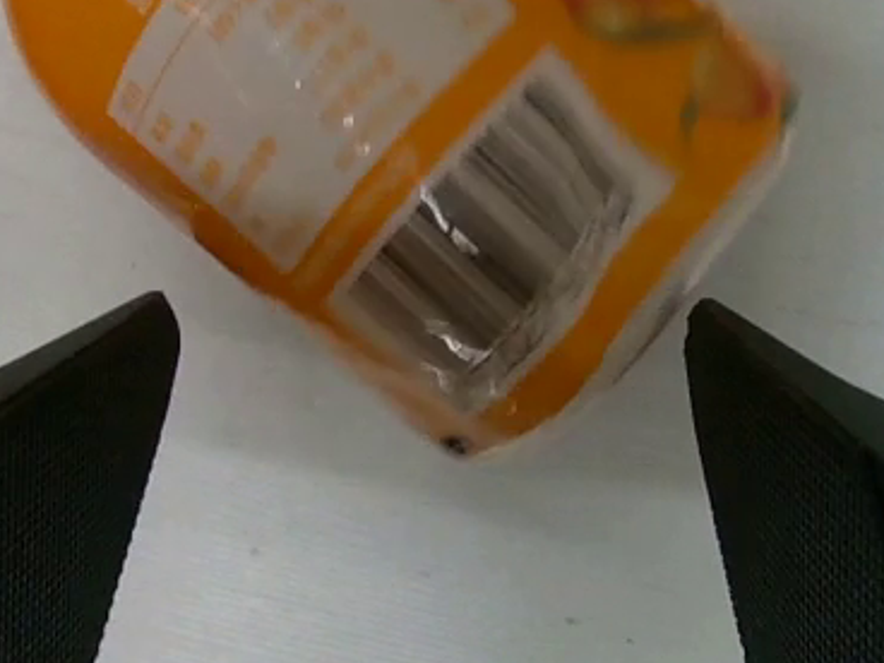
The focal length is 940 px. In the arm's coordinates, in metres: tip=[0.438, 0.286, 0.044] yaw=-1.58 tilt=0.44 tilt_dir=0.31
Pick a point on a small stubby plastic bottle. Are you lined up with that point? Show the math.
Small stubby plastic bottle: pixel (445, 109)
Where the gripper would land: (455, 238)
Error right in the picture ≈ 0.010 m
Error up in the picture ≈ 0.049 m
Picture right, in the arm's axes = (cos(yaw), sin(yaw)) = (cos(-1.58), sin(-1.58)) = (-0.009, -1.000)
Picture up, in the arm's axes = (-sin(yaw), cos(yaw)) = (1.000, -0.009)
Move = error right · picture right + error up · picture up = 0.010 · (-0.009, -1.000) + 0.049 · (1.000, -0.009) = (0.049, -0.010) m
Target = tip + move = (0.438, 0.286) + (0.049, -0.010) = (0.487, 0.276) m
Distance to move = √(0.049² + (-0.010)²) = 0.050 m
Lined up (within 0.02 m)? 0.050 ≥ 0.02, so no
